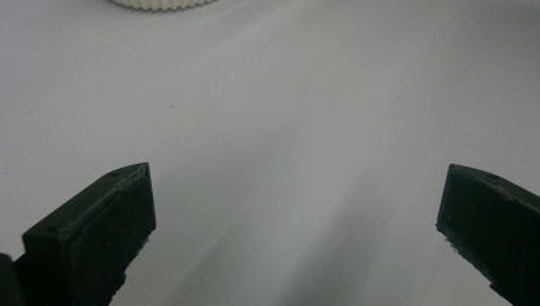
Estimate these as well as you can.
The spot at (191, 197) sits 14.1 cm from the camera.
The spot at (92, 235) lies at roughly 6.1 cm from the camera.
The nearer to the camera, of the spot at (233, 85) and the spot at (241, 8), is the spot at (233, 85).
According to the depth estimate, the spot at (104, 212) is 6.5 cm from the camera.
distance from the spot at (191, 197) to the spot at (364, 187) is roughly 8.9 cm
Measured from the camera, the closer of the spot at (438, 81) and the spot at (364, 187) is the spot at (364, 187).
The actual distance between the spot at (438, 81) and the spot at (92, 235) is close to 23.2 cm.
